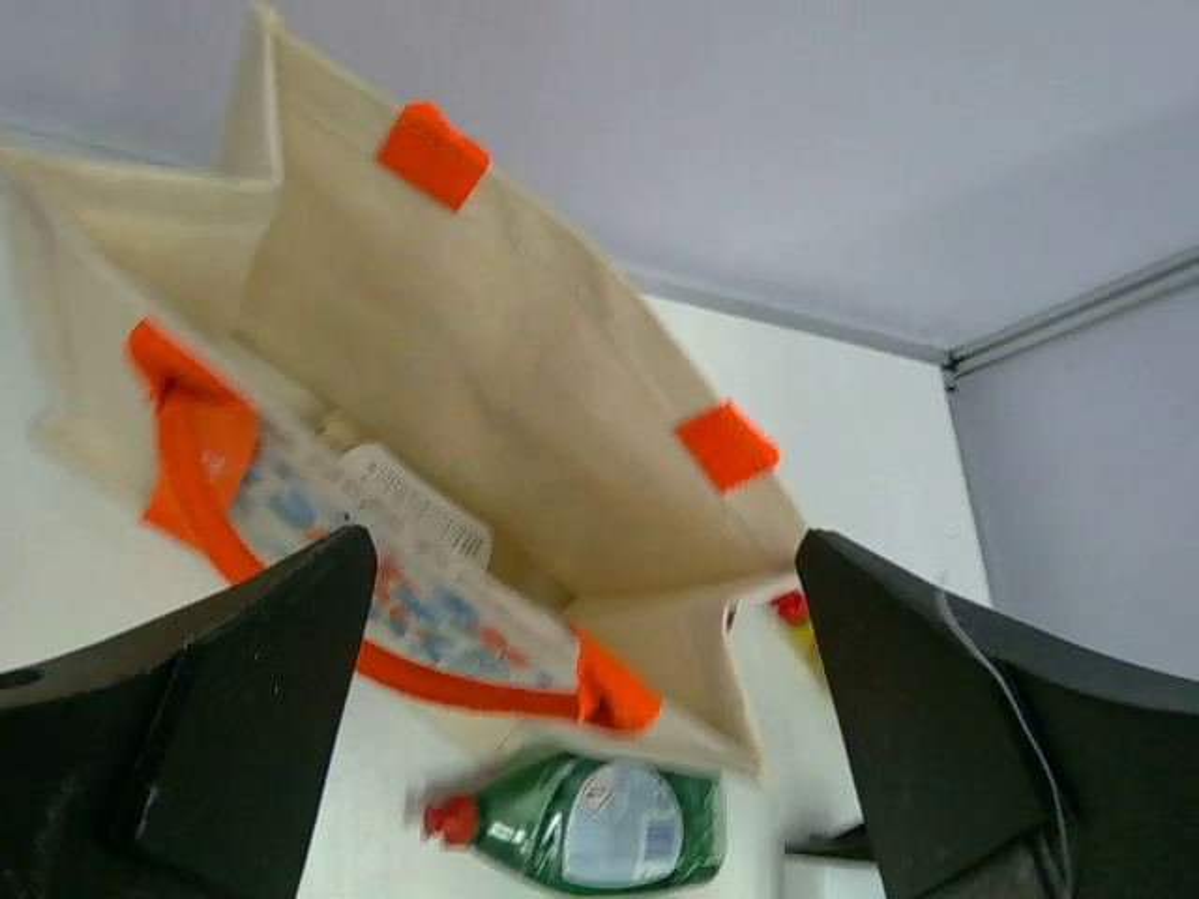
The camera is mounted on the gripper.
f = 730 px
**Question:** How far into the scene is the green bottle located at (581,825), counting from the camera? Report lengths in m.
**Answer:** About 0.449 metres

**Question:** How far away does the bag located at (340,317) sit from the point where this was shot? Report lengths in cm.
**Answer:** About 41.5 centimetres

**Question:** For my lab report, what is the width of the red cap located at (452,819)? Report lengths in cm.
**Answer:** About 3.3 centimetres

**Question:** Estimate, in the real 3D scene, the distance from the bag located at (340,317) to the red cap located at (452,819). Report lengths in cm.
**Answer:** About 29.8 centimetres

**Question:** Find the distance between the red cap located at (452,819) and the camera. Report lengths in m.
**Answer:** About 0.424 metres

